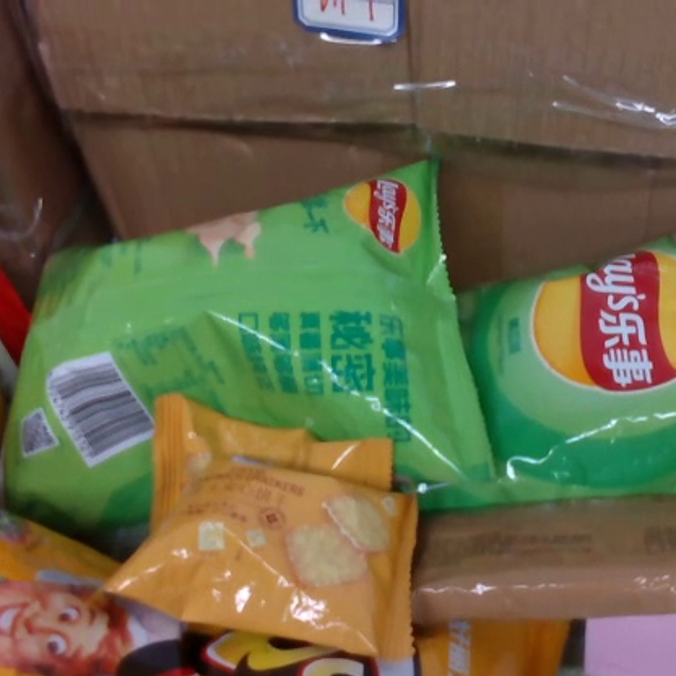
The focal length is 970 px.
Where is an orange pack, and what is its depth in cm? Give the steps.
Location: (298, 556)
Endpoints: (156, 527), (409, 574)
Size in the image = sqrt((409 - 156)^2 + (574 - 527)^2) = 257 px
Actual size ≈ 7.5 cm
Depth = focal length * actual size / size in the image = 970 * 7.5 / 257 = 28.3 cm
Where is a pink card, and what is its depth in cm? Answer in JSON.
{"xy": [641, 650], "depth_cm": 30.8}
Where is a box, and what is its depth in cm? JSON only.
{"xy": [667, 80], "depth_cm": 33.6}
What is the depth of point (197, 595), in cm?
27.8
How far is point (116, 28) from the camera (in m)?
0.361
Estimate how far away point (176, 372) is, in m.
0.344
